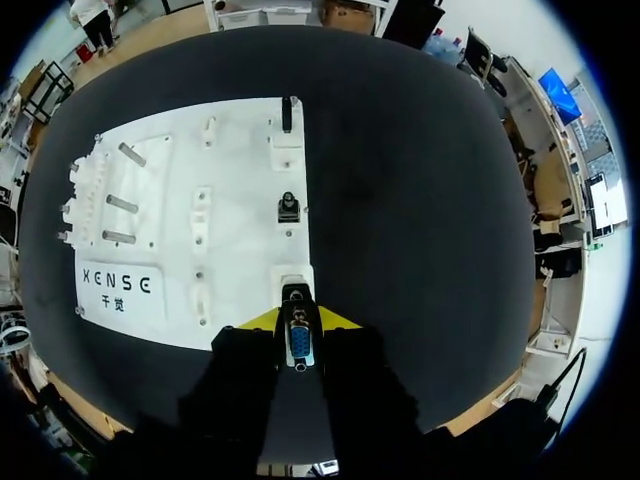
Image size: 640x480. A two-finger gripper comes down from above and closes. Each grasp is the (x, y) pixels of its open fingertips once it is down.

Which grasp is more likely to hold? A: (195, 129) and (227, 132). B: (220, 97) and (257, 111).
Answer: A

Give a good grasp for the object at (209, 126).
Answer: [[198, 127], [225, 133]]

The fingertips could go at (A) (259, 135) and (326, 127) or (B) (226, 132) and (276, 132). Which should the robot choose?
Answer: A

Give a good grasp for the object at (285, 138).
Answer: [[259, 126], [325, 128]]

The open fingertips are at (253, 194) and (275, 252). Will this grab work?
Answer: No

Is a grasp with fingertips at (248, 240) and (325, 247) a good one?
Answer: No

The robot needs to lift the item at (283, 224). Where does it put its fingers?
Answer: [[265, 212], [311, 213]]

